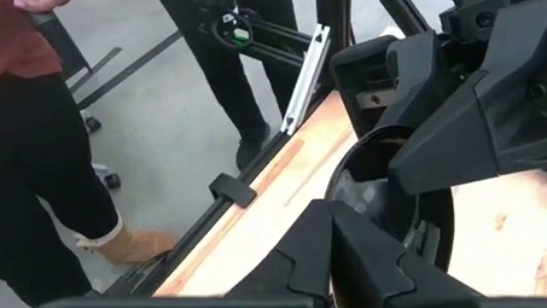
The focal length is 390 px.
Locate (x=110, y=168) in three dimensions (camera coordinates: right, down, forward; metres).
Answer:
(-0.669, 0.059, 1.643)

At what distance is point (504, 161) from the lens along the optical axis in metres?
0.13

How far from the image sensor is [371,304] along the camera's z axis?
67 millimetres

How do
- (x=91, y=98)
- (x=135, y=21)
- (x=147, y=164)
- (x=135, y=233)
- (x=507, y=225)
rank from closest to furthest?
1. (x=507, y=225)
2. (x=135, y=233)
3. (x=147, y=164)
4. (x=91, y=98)
5. (x=135, y=21)

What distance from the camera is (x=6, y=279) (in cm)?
82.6

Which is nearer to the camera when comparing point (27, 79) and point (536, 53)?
point (536, 53)

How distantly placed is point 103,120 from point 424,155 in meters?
1.92

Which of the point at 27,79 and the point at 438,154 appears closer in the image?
the point at 438,154

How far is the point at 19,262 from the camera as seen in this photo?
2.632 ft

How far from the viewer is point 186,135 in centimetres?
169.1

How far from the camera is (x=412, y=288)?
5.9cm

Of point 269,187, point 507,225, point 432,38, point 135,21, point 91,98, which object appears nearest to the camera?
point 432,38

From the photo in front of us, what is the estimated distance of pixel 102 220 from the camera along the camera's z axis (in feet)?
3.54

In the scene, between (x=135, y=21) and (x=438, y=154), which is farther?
(x=135, y=21)

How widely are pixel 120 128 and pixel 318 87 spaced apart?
1421 millimetres

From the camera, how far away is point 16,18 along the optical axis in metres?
0.63

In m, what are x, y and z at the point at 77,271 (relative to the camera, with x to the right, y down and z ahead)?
(-0.479, 0.288, 0.981)

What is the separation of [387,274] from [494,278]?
15.58 inches

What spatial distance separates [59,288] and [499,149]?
1.02 meters

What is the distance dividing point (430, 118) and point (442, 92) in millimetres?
42

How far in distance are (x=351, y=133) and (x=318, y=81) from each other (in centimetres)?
9.9

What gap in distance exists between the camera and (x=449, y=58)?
0.576 ft

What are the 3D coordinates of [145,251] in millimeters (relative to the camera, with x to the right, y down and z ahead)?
(-402, 309, 1258)
